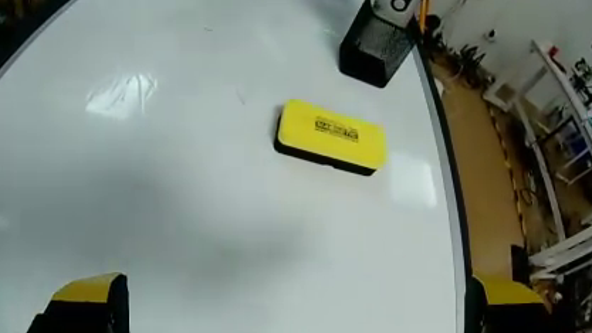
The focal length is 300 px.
Lengthwise, the yellow rectangular eraser comes in at around 112 millimetres.
